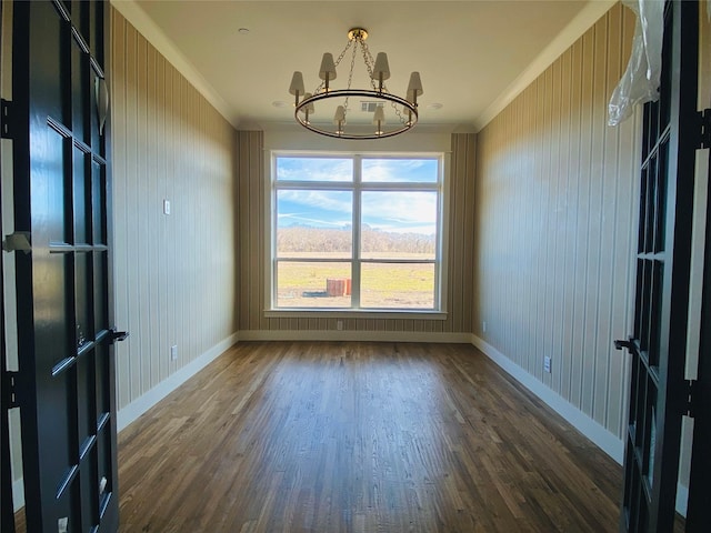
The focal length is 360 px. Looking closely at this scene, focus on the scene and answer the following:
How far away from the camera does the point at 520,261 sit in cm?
352

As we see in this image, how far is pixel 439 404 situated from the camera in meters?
2.90

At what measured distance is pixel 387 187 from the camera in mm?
4977

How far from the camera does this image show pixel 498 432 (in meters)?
2.46

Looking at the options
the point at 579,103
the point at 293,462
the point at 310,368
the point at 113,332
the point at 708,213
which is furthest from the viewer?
the point at 310,368

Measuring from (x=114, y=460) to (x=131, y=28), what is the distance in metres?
2.71

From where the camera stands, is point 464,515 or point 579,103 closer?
point 464,515

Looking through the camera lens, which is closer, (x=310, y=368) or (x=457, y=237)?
(x=310, y=368)

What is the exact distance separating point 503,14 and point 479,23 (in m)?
0.17

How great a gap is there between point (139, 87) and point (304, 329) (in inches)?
129

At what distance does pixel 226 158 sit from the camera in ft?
14.6

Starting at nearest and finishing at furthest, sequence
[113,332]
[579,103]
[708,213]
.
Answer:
[708,213], [113,332], [579,103]

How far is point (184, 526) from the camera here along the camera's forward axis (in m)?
1.59

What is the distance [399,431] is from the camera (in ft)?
8.05

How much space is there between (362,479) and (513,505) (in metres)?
0.75

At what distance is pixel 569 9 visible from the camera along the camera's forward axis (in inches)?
96.1

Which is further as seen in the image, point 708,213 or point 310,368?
point 310,368

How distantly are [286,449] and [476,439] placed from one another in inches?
47.8

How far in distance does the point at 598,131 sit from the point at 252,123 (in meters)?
3.88

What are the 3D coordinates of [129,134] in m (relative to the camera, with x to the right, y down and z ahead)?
(-1.56, -0.91, 2.52)

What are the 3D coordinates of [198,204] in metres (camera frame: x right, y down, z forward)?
(-1.58, -0.62, 3.67)

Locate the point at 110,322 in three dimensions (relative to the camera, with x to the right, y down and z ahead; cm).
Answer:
(-102, 23, 151)

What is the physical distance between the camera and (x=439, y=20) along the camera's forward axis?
2.58 m
